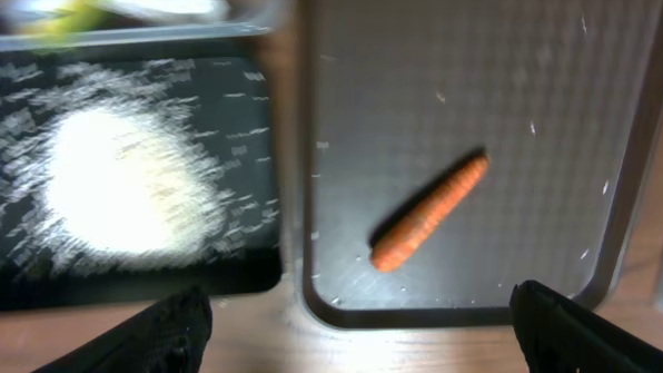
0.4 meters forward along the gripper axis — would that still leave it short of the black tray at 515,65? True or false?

False.

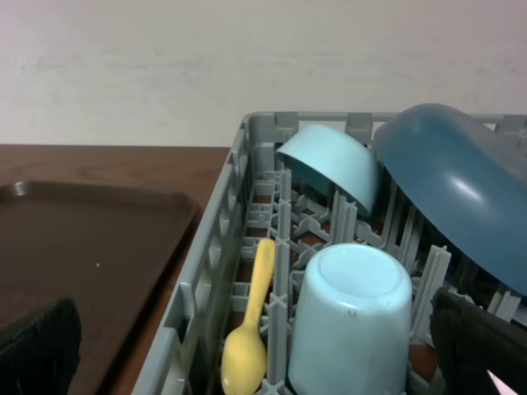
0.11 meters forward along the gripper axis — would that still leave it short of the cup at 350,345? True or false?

False.

